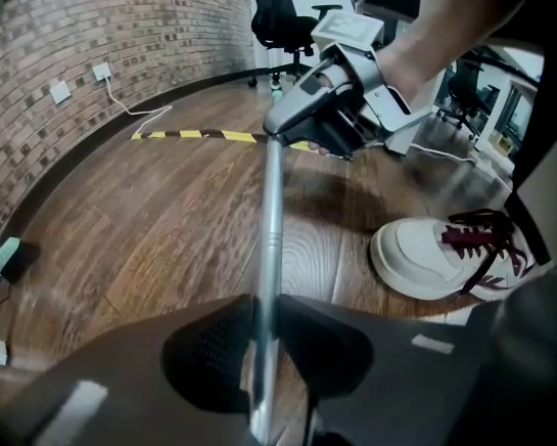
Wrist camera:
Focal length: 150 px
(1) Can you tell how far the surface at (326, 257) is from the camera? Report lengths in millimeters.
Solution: About 178 mm
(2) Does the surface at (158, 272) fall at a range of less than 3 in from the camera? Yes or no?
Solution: No
